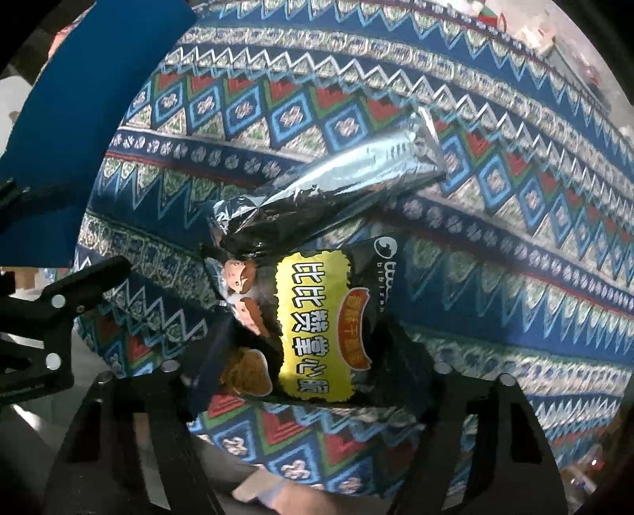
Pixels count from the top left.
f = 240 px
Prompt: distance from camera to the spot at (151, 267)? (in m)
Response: Approximately 0.132 meters.

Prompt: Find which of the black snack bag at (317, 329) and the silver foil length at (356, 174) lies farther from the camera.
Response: The silver foil length.

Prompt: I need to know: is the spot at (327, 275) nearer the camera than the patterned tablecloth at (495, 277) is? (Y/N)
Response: Y.

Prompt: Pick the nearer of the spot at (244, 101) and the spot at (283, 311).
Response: The spot at (283, 311).

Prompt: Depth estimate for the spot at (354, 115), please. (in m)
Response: Approximately 0.126 meters.

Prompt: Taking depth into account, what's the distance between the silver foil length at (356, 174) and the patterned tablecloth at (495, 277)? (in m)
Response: Approximately 0.095 meters.

